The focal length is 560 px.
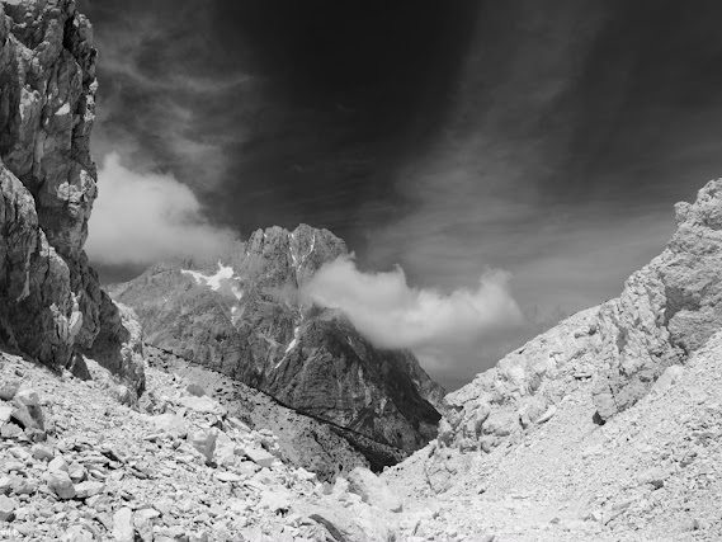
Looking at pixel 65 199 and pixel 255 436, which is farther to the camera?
pixel 65 199

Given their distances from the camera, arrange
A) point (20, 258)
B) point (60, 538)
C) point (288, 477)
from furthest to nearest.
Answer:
point (20, 258) → point (288, 477) → point (60, 538)

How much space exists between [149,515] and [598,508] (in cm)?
1831

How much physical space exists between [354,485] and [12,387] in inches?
673

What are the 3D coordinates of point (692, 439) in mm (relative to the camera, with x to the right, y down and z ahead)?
(13427, 6838, 22450)

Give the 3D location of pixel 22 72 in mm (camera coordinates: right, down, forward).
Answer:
(-17612, -10303, 29757)

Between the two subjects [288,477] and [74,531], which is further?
[288,477]

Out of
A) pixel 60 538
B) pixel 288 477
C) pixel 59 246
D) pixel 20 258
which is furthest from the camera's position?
pixel 59 246

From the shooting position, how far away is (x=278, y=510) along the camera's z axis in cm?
1710

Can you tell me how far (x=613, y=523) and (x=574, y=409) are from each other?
19109 millimetres

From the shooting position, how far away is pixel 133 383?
123ft

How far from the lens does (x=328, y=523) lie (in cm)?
1735

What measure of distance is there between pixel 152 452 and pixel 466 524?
44.2 feet

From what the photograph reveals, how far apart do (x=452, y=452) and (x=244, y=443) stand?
2864 centimetres

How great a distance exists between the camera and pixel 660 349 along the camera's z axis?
3403cm

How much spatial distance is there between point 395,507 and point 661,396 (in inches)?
631

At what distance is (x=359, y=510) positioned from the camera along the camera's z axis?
68.6 feet

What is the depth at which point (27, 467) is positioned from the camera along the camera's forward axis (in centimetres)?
1347

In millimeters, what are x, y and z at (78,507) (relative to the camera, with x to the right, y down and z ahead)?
(-6478, 5411, 13075)

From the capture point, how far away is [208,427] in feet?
75.5

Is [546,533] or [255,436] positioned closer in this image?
[546,533]

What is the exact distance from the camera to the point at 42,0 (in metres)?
31.8

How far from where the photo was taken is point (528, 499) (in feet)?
96.0
